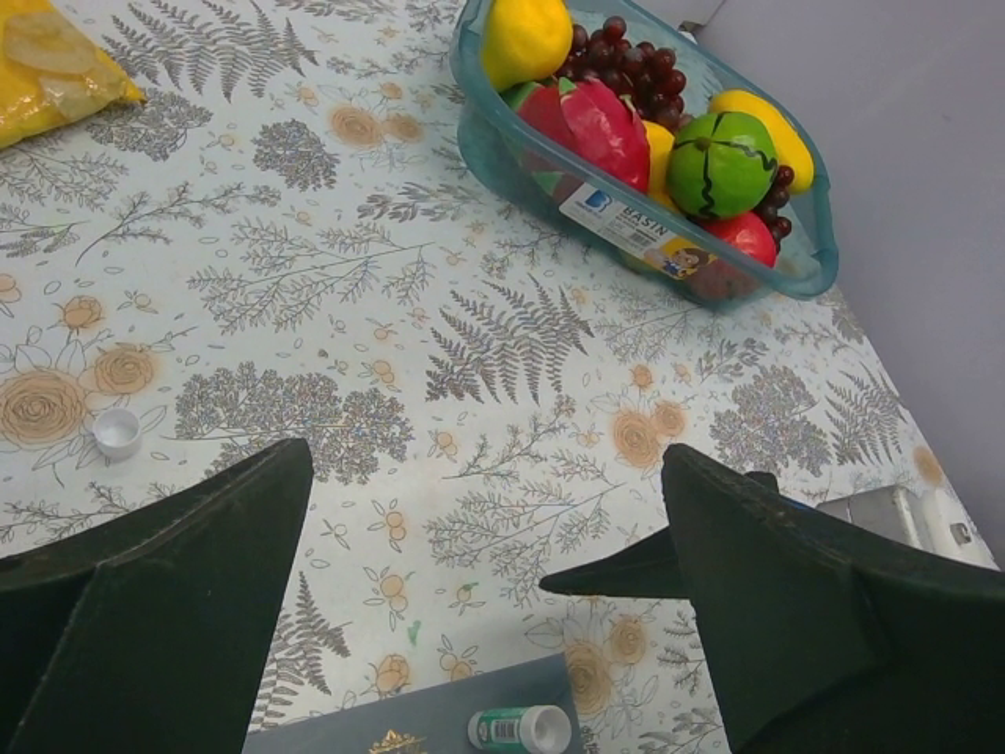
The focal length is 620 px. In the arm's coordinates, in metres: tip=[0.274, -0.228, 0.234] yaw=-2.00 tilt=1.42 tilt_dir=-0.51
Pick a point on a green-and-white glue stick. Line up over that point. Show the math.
Green-and-white glue stick: at (514, 729)
Where the gripper would land: (297, 601)
Offset right in the picture: about 0.091 m
Offset up in the picture: about -0.057 m
Picture right, in the arm's axes = (cos(yaw), sin(yaw)) = (cos(-2.00), sin(-2.00)) = (-0.416, -0.909)
Picture up, in the arm's axes = (-sin(yaw), cos(yaw)) = (0.909, -0.416)
Move = offset right * picture right + offset up * picture up = 0.091 * (-0.416, -0.909) + (-0.057) * (0.909, -0.416) = (-0.090, -0.059) m
New position = tip + move = (0.274, -0.228) + (-0.090, -0.059) = (0.184, -0.287) m
Distance to move = sqrt((-0.090)^2 + (-0.059)^2) = 0.108 m
Lined up before moving (within 0.02 m)? 0.108 >= 0.02, so no
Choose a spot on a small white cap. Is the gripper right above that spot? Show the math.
Small white cap: at (116, 424)
Where the gripper would land: (297, 601)
Offset right in the picture: about -0.102 m
Offset up in the picture: about 0.074 m
Picture right, in the arm's axes = (cos(yaw), sin(yaw)) = (cos(-2.00), sin(-2.00)) = (-0.416, -0.909)
Picture up, in the arm's axes = (-sin(yaw), cos(yaw)) = (0.909, -0.416)
Move = offset right * picture right + offset up * picture up = -0.102 * (-0.416, -0.909) + 0.074 * (0.909, -0.416) = (0.110, 0.062) m
New position = tip + move = (0.274, -0.228) + (0.110, 0.062) = (0.384, -0.166) m
Distance to move = sqrt(0.110^2 + 0.062^2) = 0.126 m
Lined up (within 0.02 m)? 0.126 >= 0.02, so no
